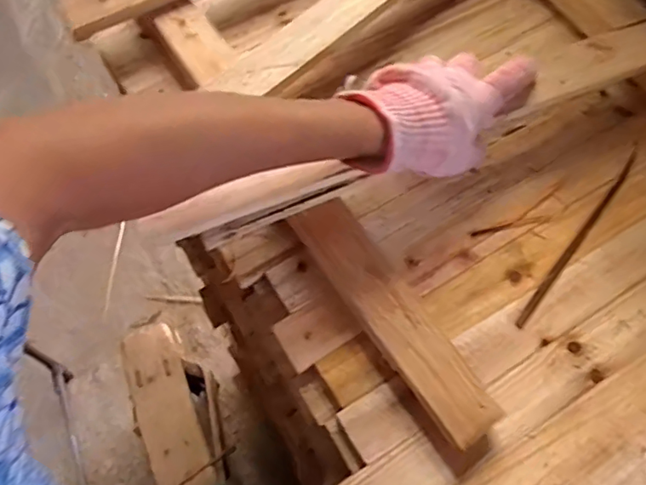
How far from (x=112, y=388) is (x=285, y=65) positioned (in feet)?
5.50

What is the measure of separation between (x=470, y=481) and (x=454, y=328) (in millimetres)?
111

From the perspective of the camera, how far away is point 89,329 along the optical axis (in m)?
1.87

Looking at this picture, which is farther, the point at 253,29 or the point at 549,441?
the point at 253,29

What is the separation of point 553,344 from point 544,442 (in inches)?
2.93

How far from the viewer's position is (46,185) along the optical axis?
0.958 feet

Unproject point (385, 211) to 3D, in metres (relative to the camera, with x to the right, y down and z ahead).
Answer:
(0.054, -0.027, 0.463)

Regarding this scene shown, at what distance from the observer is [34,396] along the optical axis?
5.809 ft

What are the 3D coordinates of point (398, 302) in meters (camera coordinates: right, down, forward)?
(0.056, 0.044, 0.399)

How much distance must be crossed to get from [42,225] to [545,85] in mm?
390

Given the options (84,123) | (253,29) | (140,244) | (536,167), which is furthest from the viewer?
(140,244)

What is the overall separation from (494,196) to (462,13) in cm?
21.1

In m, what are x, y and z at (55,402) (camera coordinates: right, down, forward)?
(-0.886, 0.529, 1.797)

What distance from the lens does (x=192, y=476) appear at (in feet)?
4.33

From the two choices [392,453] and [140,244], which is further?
[140,244]

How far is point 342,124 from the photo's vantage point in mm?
356

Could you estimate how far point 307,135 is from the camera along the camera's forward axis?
1.140 ft

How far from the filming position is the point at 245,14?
0.56 metres

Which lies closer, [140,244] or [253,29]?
[253,29]

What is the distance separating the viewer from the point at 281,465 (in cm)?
168.5

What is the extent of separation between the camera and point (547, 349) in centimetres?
41.6

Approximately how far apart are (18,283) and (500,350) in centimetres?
33.0

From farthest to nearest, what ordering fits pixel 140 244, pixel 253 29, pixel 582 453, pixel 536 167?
pixel 140 244 → pixel 253 29 → pixel 536 167 → pixel 582 453
